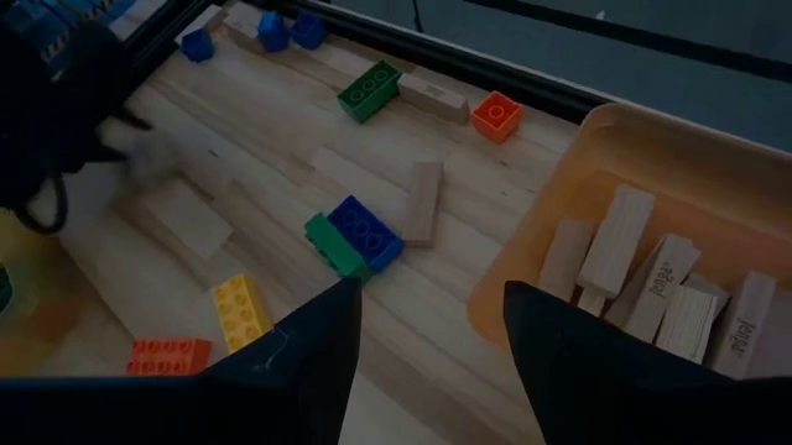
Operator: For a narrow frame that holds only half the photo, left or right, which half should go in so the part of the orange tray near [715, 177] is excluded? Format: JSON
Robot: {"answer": "left"}
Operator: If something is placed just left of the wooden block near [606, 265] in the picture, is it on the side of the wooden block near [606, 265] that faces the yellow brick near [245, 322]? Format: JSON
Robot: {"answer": "yes"}
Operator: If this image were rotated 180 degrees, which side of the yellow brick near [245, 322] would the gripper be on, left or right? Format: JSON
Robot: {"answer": "left"}
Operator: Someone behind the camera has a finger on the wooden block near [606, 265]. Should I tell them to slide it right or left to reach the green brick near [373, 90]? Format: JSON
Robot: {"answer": "left"}
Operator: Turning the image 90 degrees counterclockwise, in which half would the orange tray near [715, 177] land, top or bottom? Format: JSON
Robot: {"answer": "top"}
